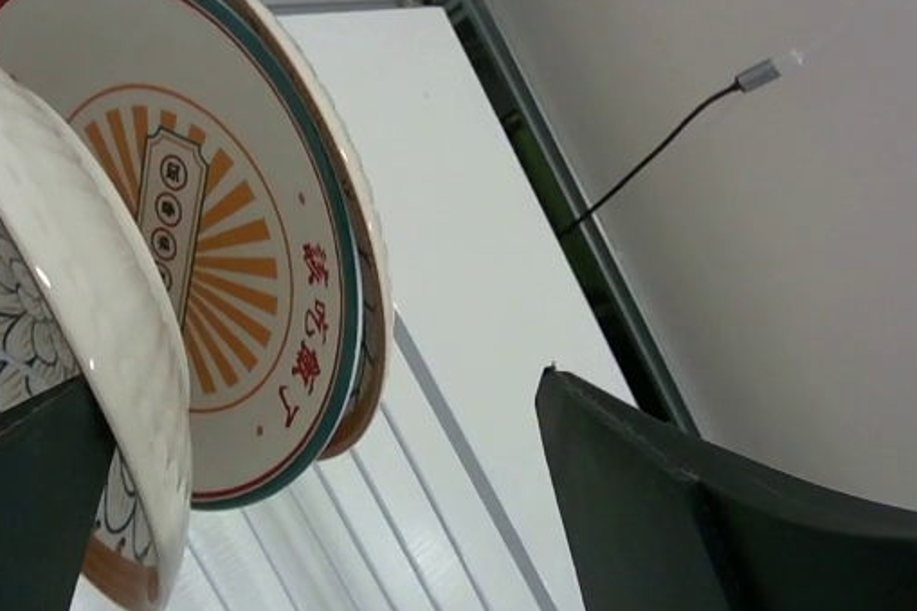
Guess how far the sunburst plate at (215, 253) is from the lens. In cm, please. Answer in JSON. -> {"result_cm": 24.4}
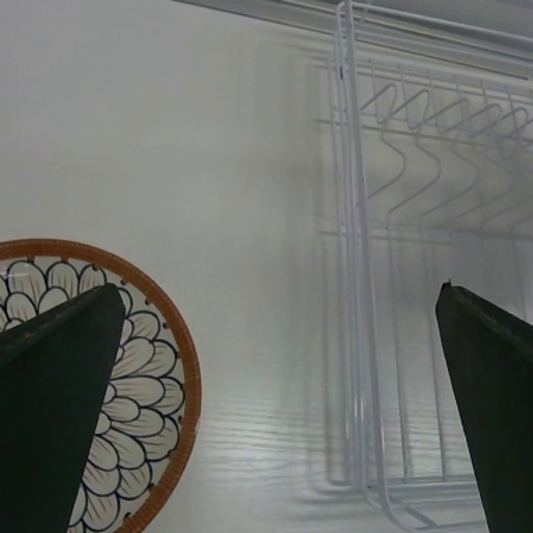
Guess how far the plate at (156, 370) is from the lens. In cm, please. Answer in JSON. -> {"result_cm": 36.7}
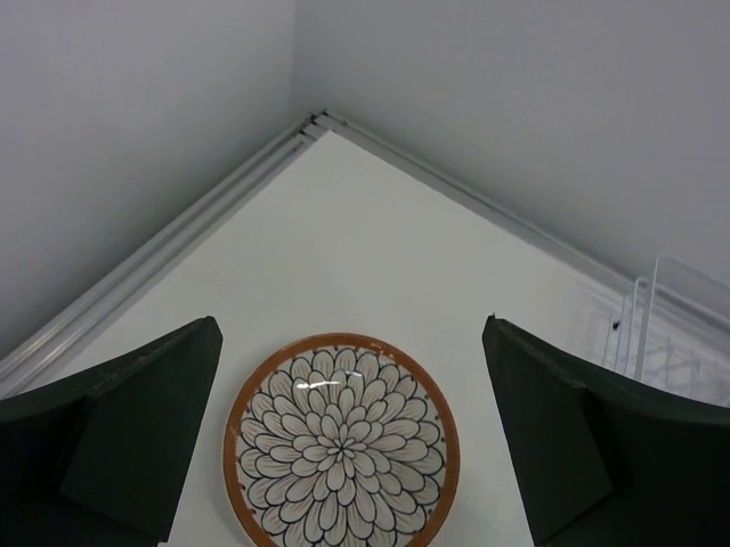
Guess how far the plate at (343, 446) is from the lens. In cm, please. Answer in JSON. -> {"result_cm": 40.5}
